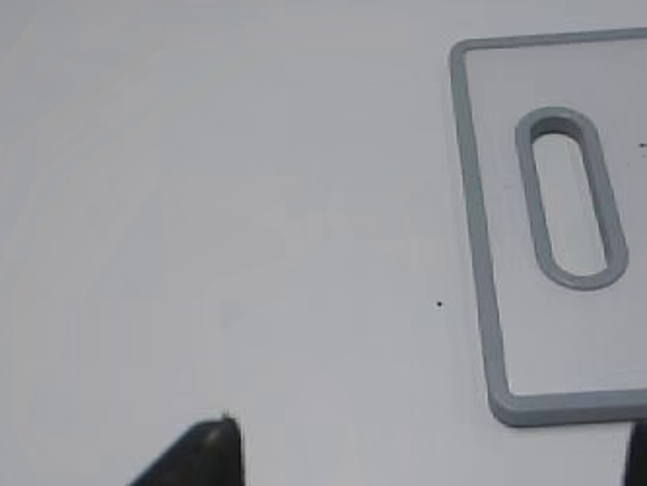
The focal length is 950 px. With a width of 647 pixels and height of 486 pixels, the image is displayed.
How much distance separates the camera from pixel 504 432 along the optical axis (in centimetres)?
36.2

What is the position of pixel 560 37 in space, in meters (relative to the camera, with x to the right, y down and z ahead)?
(0.125, -0.108, 0.494)

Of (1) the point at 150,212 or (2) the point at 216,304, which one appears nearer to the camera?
(2) the point at 216,304

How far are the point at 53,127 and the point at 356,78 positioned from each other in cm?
15.5

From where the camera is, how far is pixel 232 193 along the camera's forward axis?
45.7cm

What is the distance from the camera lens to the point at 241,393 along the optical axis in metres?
0.387

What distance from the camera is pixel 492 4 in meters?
0.528

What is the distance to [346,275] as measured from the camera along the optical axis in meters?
0.418

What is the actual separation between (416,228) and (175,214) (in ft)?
0.370

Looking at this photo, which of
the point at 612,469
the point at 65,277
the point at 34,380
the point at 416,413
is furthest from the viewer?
the point at 65,277

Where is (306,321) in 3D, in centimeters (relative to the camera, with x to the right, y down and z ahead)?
(-0.7, 3.3, 40.5)

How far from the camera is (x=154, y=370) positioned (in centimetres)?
39.9

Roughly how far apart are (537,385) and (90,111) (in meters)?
0.274

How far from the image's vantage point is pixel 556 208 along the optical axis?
1.393 ft

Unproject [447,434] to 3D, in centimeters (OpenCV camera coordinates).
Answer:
(4.8, 7.4, 36.5)

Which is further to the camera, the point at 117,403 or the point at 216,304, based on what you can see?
the point at 216,304

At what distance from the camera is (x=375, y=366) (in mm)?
387

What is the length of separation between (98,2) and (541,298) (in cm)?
32.1

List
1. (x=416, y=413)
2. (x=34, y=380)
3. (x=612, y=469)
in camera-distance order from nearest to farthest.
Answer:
(x=612, y=469) → (x=416, y=413) → (x=34, y=380)

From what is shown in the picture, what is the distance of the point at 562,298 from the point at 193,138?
0.666 feet

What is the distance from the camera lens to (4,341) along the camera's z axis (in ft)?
1.367

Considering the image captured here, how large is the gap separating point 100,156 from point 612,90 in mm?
256
